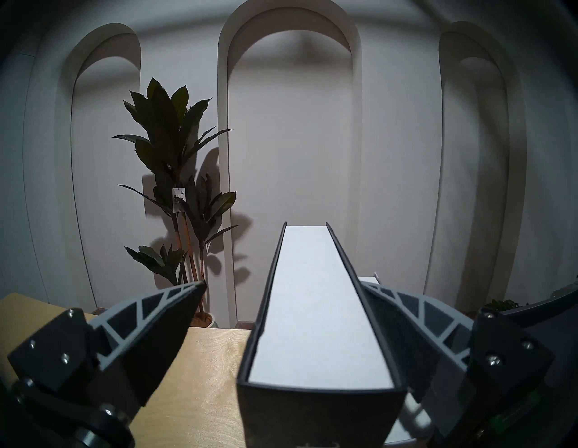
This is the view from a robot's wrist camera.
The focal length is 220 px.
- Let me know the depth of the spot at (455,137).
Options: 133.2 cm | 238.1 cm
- 133.2 cm
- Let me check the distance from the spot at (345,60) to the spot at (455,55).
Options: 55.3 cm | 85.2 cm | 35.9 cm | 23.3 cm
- 85.2 cm
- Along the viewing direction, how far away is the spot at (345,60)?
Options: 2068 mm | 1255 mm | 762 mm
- 1255 mm
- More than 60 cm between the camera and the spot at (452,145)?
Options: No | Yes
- Yes
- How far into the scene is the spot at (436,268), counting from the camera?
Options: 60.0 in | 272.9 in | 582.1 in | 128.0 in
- 60.0 in
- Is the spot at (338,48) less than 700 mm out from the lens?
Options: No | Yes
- No
